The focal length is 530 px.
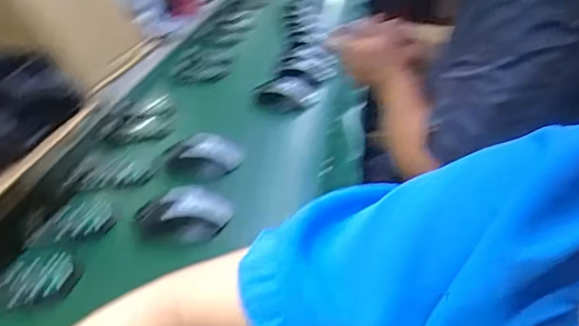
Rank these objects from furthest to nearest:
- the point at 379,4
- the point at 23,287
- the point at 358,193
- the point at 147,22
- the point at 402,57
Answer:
the point at 379,4
the point at 147,22
the point at 402,57
the point at 23,287
the point at 358,193

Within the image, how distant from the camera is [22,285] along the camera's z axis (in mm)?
558

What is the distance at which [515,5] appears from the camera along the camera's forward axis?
61.2 centimetres

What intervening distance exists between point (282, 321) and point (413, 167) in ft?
1.759

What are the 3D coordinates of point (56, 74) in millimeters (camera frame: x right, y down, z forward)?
(-300, -114, 678)

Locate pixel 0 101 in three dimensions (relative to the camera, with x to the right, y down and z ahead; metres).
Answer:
(-0.343, -0.073, 0.624)

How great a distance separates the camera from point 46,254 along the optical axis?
1.954 feet

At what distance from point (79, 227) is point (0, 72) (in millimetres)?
210

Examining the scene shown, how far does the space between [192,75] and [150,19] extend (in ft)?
1.354

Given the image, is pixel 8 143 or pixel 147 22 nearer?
pixel 8 143

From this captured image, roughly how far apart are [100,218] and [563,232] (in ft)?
1.842

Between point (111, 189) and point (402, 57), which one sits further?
point (402, 57)

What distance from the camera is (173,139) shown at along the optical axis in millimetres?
876

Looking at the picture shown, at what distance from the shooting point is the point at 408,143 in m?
0.762

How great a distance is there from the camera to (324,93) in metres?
1.049

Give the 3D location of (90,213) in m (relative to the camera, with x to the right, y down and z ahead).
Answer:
(-0.252, 0.064, 0.665)

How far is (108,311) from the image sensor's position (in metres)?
0.300

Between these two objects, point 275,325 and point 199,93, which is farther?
point 199,93

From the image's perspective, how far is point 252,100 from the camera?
993mm

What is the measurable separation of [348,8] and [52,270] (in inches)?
59.62

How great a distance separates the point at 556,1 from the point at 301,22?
0.973m

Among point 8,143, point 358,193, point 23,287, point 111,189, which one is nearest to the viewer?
point 358,193

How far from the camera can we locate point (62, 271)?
57.2 centimetres
